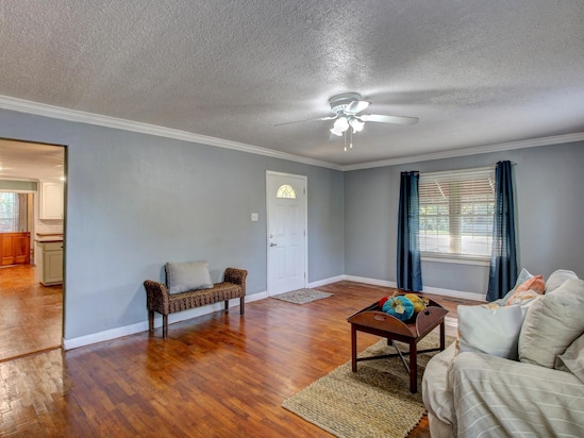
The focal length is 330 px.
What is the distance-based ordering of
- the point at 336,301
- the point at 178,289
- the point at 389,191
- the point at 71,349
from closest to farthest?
the point at 71,349 → the point at 178,289 → the point at 336,301 → the point at 389,191

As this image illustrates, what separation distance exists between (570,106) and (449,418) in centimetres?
327

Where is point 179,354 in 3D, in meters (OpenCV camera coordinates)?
(-1.09, 1.31, 3.08)

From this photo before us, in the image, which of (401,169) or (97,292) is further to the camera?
(401,169)

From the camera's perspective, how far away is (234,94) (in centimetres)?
279

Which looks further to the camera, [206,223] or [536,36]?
[206,223]

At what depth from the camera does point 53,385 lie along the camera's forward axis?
8.07 feet

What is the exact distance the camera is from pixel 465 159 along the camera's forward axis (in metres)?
5.30

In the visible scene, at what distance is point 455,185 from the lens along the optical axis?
541 cm

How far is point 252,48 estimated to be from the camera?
6.71 ft

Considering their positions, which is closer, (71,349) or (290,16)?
(290,16)

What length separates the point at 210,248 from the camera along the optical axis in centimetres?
441

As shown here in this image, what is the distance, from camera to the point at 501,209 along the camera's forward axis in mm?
4859

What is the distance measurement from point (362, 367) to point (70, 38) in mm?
3184

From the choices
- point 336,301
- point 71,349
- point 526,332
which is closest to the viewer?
point 526,332

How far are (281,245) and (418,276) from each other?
94.3 inches

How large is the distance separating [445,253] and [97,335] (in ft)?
16.8

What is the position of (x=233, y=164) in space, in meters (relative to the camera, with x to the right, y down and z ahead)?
(-0.86, -0.80, 4.70)

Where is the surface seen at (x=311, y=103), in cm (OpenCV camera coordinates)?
(17, -107, 306)

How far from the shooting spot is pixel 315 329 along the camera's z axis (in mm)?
3842

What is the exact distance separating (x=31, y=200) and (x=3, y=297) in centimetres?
465

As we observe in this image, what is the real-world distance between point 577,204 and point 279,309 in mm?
4127

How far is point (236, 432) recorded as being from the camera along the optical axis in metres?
1.99
